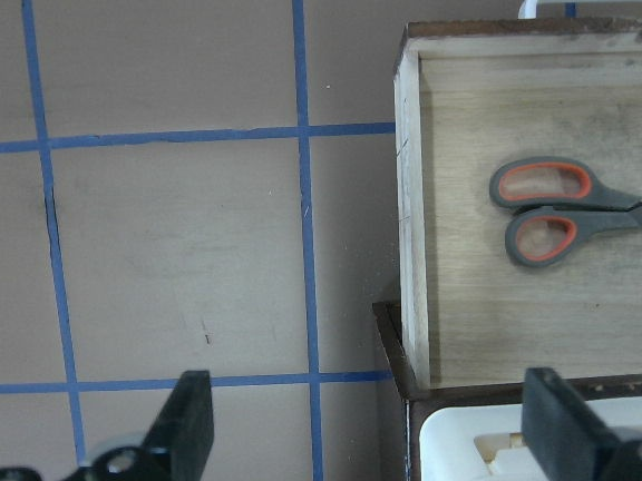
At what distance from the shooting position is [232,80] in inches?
18.46

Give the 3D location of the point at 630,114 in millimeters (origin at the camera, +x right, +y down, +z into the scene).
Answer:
(220, -90, 367)

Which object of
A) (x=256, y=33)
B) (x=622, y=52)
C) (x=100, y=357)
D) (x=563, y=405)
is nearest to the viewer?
(x=563, y=405)

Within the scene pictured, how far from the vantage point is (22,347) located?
1.664 feet

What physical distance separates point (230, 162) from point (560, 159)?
0.276 metres

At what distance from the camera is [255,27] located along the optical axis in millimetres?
462

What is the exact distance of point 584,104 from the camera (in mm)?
369

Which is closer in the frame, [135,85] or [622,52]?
[622,52]

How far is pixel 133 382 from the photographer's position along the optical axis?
20.03 inches

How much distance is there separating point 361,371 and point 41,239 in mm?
327

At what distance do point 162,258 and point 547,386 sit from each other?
42.0 cm

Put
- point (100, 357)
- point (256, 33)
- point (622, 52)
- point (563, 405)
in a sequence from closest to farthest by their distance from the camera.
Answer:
point (563, 405)
point (622, 52)
point (256, 33)
point (100, 357)

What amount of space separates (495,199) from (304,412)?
0.281 meters

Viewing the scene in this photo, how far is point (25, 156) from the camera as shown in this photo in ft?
1.584

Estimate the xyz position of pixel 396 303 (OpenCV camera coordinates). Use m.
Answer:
(0.069, 0.058, 0.479)

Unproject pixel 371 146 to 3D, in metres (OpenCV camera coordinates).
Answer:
(0.046, -0.085, 0.473)

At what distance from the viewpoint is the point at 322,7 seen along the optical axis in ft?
1.505

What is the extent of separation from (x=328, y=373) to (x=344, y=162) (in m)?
0.203

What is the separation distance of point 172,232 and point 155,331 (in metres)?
0.098

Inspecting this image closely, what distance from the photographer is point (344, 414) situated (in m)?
0.507

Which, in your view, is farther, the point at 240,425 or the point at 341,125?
the point at 240,425

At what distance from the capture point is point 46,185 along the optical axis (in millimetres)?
486

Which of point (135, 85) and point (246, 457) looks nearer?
point (135, 85)
